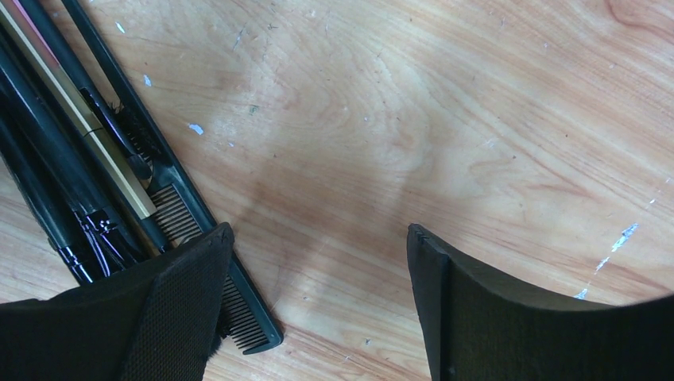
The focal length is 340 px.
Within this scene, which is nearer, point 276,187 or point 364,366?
point 276,187

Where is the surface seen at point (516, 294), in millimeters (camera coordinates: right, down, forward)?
(40, 23, 74)

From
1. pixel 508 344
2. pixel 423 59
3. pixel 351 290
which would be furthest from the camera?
pixel 351 290

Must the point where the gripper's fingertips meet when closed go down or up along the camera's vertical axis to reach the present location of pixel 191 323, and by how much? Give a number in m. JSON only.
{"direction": "down", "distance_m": 0.021}

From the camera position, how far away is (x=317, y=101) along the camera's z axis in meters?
0.137

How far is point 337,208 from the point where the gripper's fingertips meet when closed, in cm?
1.3

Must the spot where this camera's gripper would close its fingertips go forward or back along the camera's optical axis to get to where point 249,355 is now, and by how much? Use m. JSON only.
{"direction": "forward", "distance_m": 0.023}

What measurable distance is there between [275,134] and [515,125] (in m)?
0.098

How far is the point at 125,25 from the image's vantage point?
131 millimetres

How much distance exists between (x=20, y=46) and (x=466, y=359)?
18.6 cm

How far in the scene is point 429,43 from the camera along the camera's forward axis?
0.427 feet

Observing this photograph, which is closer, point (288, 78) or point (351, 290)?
point (288, 78)

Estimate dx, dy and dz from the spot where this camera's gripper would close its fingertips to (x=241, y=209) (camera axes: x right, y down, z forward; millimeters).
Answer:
(-35, -10, 1)

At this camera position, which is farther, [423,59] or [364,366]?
[364,366]

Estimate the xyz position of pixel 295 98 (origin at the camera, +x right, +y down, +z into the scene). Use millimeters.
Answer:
(-15, -36, 137)

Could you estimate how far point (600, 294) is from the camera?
15.8 cm

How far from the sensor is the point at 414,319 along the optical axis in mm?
164

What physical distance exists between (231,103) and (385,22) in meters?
0.068

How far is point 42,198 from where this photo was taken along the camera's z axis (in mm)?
144

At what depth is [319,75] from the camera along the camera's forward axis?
134 mm

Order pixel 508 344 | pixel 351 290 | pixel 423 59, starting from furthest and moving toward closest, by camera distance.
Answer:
pixel 351 290, pixel 423 59, pixel 508 344

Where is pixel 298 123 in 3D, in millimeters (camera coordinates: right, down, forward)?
(-14, -27, 140)

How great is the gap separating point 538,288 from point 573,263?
0.097 m

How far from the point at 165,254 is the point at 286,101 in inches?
2.84

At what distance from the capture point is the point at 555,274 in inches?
6.12

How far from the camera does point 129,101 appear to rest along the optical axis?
138mm
